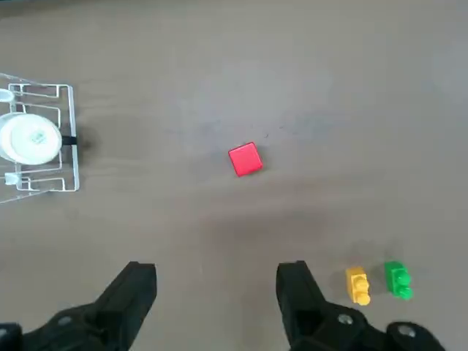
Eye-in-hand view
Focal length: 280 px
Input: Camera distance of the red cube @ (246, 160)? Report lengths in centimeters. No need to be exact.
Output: about 51 centimeters
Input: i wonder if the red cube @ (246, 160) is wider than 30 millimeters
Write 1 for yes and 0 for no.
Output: 1
